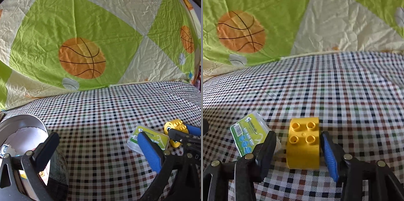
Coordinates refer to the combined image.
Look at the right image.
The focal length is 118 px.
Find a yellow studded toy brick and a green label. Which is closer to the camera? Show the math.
Yellow studded toy brick: pixel (303, 148), depth ~ 10.0 cm
Green label: pixel (246, 134), depth ~ 14.1 cm
Compare the depths: 10.0 < 14.1
Answer: yellow studded toy brick
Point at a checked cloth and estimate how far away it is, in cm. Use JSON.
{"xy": [363, 106], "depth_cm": 16.8}
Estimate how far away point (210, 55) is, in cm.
32.1
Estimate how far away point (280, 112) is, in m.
0.20
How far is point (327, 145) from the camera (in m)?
0.09
